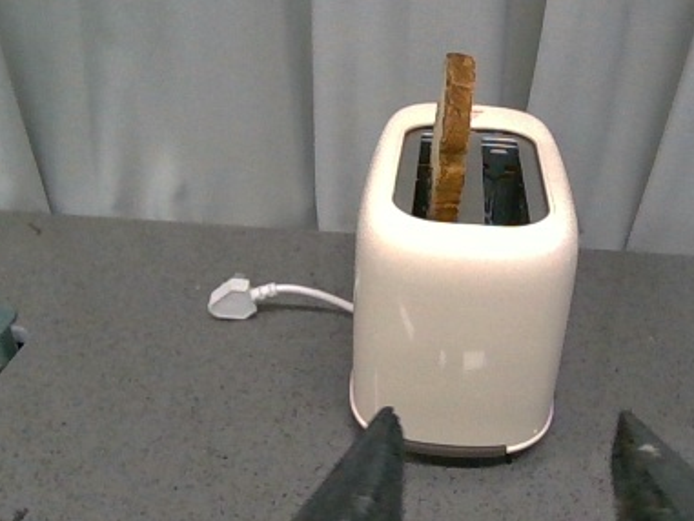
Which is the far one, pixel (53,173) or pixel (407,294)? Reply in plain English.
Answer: Pixel (53,173) sits farther back.
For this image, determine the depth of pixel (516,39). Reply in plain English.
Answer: 25 inches, roughly.
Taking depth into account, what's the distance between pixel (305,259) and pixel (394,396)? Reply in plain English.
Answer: ~11 inches
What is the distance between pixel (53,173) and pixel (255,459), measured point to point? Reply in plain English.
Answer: ~17 inches
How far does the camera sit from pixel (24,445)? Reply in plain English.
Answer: Somewhere near 20 inches.
